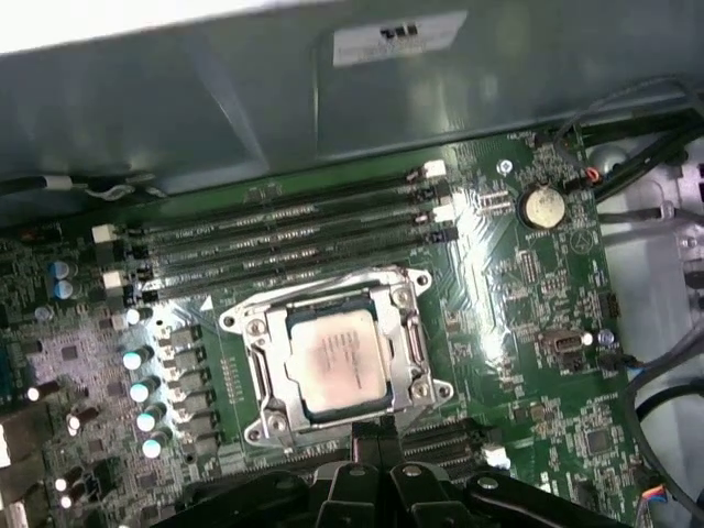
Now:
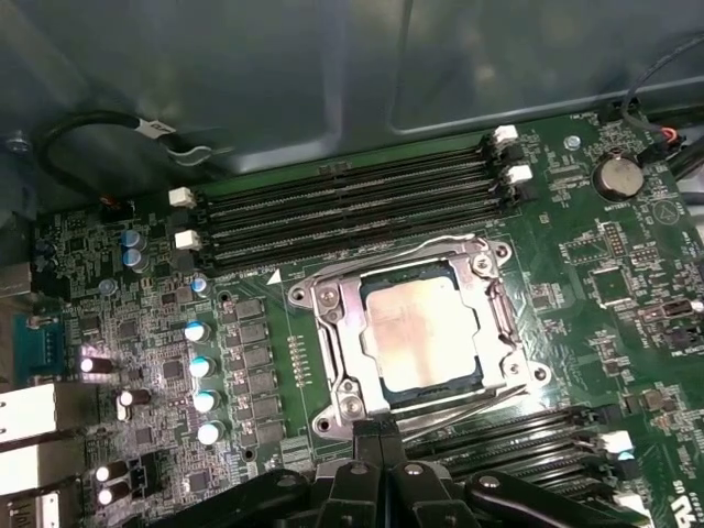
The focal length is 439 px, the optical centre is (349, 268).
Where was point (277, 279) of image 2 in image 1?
[209, 306]
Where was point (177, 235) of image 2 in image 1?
[105, 276]
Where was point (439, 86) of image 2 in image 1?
[364, 132]
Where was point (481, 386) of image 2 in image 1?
[390, 406]
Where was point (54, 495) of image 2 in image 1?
[19, 504]
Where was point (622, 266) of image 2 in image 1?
[531, 294]
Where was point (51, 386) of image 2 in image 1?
[1, 427]
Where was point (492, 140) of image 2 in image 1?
[421, 172]
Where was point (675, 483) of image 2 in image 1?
[542, 474]
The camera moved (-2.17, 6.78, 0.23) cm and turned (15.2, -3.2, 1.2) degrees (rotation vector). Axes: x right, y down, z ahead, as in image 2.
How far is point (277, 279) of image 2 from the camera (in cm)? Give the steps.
In image 1: (209, 306)
Lens distortion: small
With the camera's turn undone = (209, 306) rotated by (-15.2, 3.2, -1.2) degrees = (230, 430)
Parallax in y = 430 − 279 = 151 px
Pixels from centre = 430 − 268 = 162 px
Depth = (focal length × move down − pixels from centre × move ahead) ÷ parallax = (439 × 6.78 − 162 × 0.23) ÷ 151 = (2976.42 − 37.26) ÷ 151 = 2939.16 ÷ 151 = 19.5 cm
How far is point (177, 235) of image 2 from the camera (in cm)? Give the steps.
In image 1: (105, 276)
Lens distortion: small
With the camera's turn undone = (105, 276) rotated by (-15.2, 3.2, -1.2) degrees = (128, 399)
Parallax in y = 399 − 235 = 164 px
Pixels from centre = 399 − 268 = 131 px
Depth = (focal length × move down − pixels from centre × move ahead) ÷ parallax = (439 × 6.78 − 131 × 0.23) ÷ 164 = (2976.42 − 30.13) ÷ 164 = 2946.29 ÷ 164 = 18.0 cm
